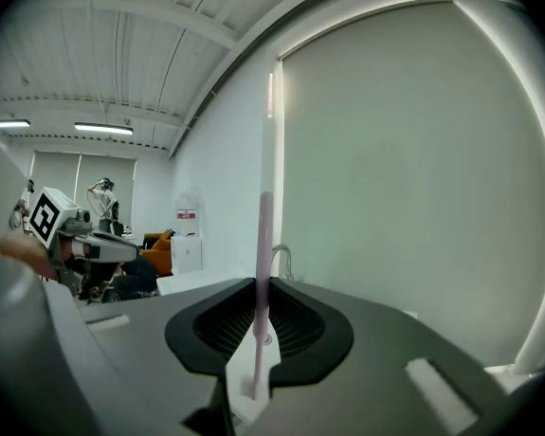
Estimate how far from the lens the thin pink stick near x=263, y=247 is. Roughly is fine.
0.1 m, roughly.

Can you estimate how far point x=158, y=209 is from the thin pink stick near x=263, y=247? Roughly is fine.
They're about 4.7 m apart.

What distance separates point x=307, y=261 from point x=142, y=194? Roughly is fine.
The distance is about 4.7 m.

